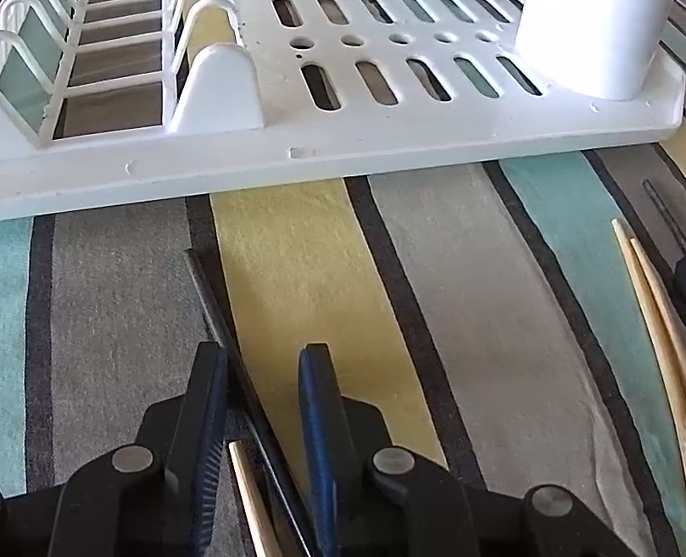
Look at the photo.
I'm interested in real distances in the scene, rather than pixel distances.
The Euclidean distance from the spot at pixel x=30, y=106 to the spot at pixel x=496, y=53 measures 200 millimeters.
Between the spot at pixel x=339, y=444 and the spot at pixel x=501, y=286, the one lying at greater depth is the spot at pixel x=501, y=286.
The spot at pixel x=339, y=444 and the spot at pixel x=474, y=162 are 120 millimeters apart.
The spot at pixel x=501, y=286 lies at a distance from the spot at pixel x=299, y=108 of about 92 millimeters.
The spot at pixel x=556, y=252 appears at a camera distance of 165 millimeters.
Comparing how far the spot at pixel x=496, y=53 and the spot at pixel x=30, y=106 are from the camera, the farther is the spot at pixel x=496, y=53.
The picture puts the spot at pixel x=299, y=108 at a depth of 177 millimeters.
